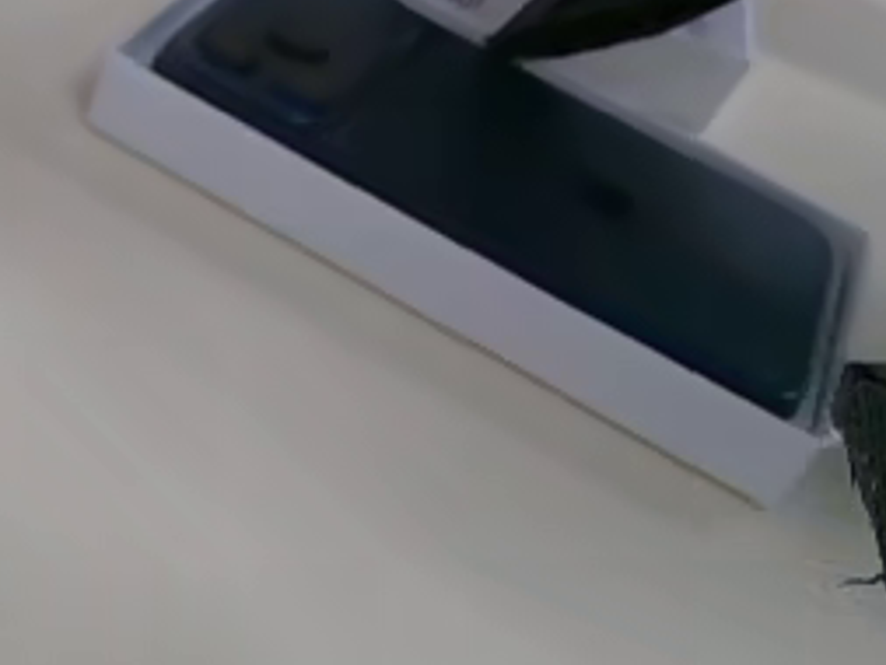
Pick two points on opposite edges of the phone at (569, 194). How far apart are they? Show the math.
Physical size ≈ 15.0 cm
Opposite edges: (216, 6), (831, 334)
Size in pixels = √((831 − 216)² + (334 − 6)²) = 697 px
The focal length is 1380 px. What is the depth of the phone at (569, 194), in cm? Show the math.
Depth = focal length × physical size / size in pixels = 1380 × 15.0 / 697 = 29.7 cm
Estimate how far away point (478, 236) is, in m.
0.277
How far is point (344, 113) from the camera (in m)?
0.292
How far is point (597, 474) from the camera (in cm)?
26.9
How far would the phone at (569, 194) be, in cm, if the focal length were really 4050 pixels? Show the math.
Depth = focal length × physical size / size in pixels = 4050 × 15.0 / 697 = 87.2 cm
